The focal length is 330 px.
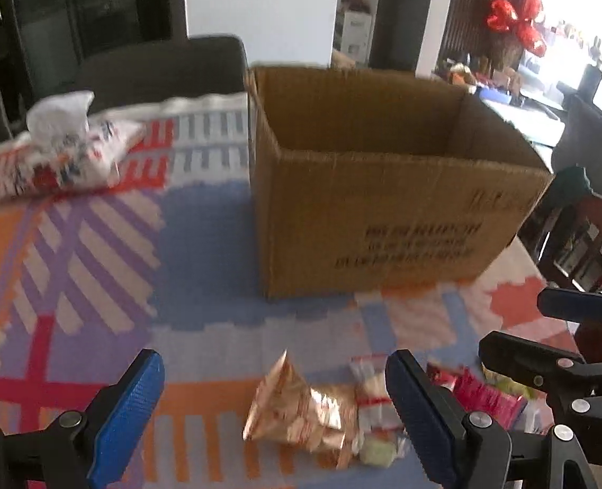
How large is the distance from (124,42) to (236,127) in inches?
43.78

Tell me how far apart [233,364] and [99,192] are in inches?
11.07

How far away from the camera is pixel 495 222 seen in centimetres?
23.1

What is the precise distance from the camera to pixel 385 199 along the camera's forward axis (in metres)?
0.193

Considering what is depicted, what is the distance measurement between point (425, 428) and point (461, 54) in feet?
8.778

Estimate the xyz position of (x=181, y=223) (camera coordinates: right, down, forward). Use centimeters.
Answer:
(-12.4, -2.3, 32.4)

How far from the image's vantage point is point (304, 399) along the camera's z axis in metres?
0.181

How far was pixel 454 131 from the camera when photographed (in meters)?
0.324

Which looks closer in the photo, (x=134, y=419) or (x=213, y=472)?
(x=134, y=419)

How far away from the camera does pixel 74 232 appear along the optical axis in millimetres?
303

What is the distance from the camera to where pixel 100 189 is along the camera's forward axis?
351 mm

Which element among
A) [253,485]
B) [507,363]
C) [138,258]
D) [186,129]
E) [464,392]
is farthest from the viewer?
[186,129]

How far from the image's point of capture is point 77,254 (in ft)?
0.927

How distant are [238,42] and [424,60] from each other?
2243mm

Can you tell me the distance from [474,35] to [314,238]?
8.673 feet

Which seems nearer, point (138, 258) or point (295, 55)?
point (138, 258)

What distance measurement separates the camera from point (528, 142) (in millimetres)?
225

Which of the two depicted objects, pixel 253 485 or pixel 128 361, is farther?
pixel 128 361

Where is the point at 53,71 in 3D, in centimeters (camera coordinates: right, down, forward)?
(-109.4, -82.5, 100.2)

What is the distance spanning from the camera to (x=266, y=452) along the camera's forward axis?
18.9cm

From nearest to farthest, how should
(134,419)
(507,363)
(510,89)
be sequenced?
1. (134,419)
2. (507,363)
3. (510,89)

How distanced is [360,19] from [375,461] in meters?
3.623

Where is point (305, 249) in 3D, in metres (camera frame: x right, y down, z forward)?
(0.003, 0.003, 0.220)
